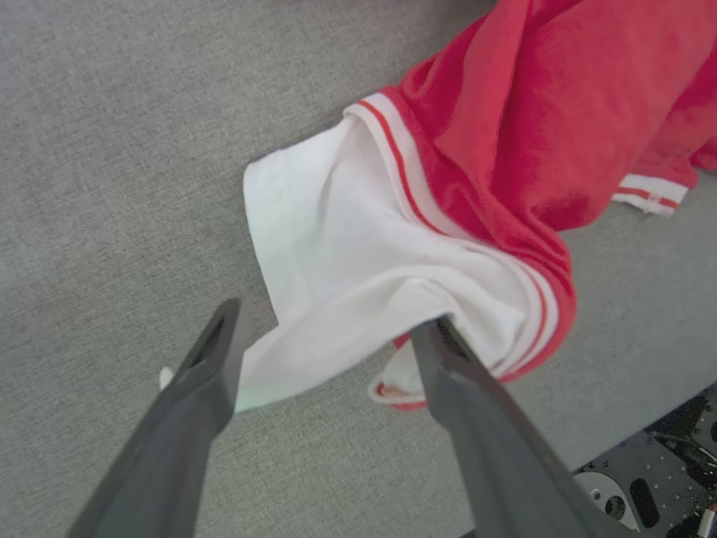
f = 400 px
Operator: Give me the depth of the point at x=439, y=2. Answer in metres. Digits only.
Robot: 0.181
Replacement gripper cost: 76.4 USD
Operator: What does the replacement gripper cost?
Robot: 76.4 USD
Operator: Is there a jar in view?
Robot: No, there is no jar in view.
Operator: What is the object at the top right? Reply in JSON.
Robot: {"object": "red garment with white trim"}
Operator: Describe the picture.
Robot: A gripper's two dark fingers reach over a crumpled piece of cloth lying on a grey surface, with some metal hardware in a corner.
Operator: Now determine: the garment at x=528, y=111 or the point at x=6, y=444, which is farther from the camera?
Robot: point at x=6, y=444
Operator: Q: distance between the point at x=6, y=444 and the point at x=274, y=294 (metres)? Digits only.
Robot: 0.129
